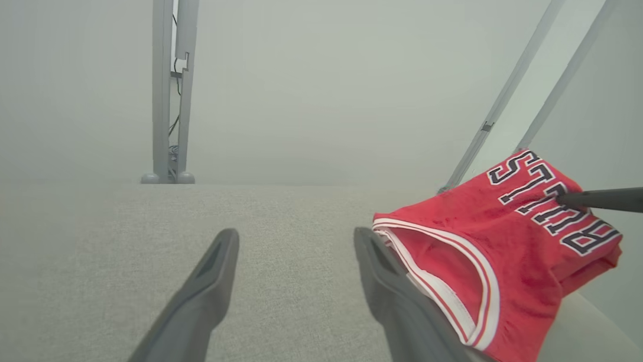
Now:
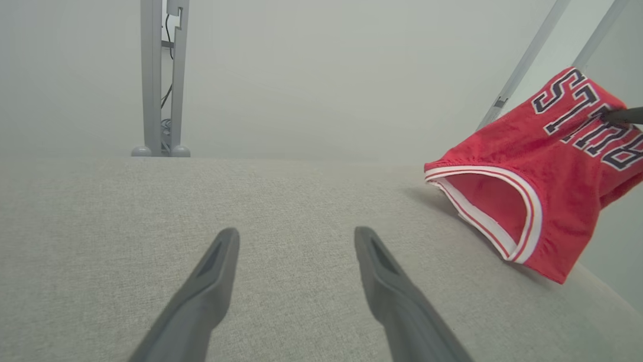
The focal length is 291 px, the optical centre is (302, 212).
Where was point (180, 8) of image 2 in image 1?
[187, 53]
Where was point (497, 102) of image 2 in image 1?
[484, 127]
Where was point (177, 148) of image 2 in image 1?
[182, 174]
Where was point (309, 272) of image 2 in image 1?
[294, 283]
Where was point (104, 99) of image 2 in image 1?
[118, 131]
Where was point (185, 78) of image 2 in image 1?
[191, 112]
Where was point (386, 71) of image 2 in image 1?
[375, 102]
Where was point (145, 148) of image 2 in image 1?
[153, 174]
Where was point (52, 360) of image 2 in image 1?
[81, 349]
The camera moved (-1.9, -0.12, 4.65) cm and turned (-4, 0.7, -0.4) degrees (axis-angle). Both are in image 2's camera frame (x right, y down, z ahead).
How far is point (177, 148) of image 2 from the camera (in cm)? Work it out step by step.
Match in image 1: (182, 174)
Lens distortion: small
With the camera's turn undone = (182, 174) rotated by (4, -0.7, 0.4) degrees = (177, 152)
Shift in y = 152 - 148 = 4 px, too small to triangulate
Depth by eye ~ 65.7 cm
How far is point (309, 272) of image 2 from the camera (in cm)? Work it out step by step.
Match in image 1: (294, 283)
Lens distortion: small
With the camera's turn undone = (294, 283) rotated by (4, -0.7, 0.4) degrees = (290, 262)
Shift in x = 290 - 309 = -19 px
Pixels from centre = 290 - 302 = -12 px
Depth = (focal length * move right - pixels from centre * move ahead) / shift = (291 * (-1.9) - (-12) * 4.65) / (-19) = (-552.9 - (-55.8)) / (-19) = -497.1 / (-19) = 26.2 cm
